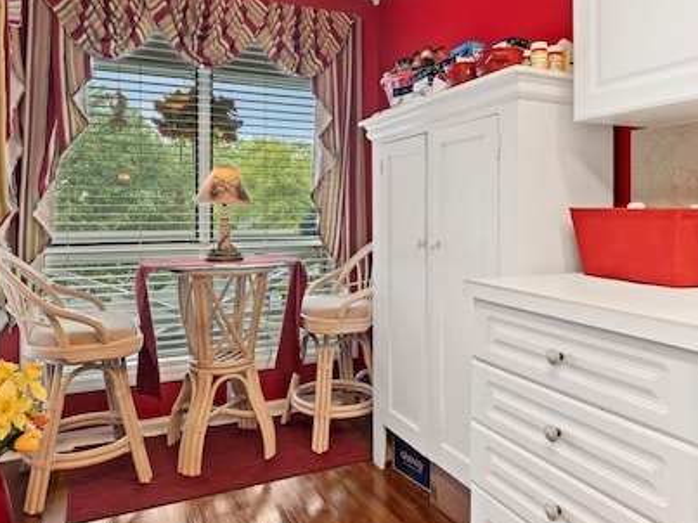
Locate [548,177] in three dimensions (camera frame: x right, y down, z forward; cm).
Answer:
(63, -27, 178)

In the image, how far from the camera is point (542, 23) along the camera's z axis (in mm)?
2252

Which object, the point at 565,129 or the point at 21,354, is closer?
the point at 565,129

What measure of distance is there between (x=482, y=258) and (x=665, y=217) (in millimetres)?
602

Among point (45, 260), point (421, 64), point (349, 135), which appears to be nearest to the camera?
point (421, 64)

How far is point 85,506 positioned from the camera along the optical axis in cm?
229

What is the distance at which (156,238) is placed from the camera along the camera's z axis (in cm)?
305

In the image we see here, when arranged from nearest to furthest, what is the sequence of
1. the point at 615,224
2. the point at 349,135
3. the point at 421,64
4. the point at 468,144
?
1. the point at 615,224
2. the point at 468,144
3. the point at 421,64
4. the point at 349,135

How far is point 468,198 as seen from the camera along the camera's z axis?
198 cm

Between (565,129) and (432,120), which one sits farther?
(432,120)

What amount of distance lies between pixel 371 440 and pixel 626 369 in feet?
6.25

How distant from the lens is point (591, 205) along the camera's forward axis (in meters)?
1.89

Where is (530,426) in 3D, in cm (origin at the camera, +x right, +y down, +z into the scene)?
(45, 40, 143)

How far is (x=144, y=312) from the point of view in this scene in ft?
8.61

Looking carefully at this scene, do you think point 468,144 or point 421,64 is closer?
point 468,144

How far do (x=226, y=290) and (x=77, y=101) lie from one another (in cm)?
118

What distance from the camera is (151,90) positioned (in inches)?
118

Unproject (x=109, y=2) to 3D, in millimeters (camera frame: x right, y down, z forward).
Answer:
(-1193, -1294, 2768)

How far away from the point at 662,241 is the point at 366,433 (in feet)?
6.36

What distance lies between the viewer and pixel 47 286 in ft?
8.08

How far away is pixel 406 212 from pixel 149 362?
4.50ft

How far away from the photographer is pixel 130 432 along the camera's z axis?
8.06 ft

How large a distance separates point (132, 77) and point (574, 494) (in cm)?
276
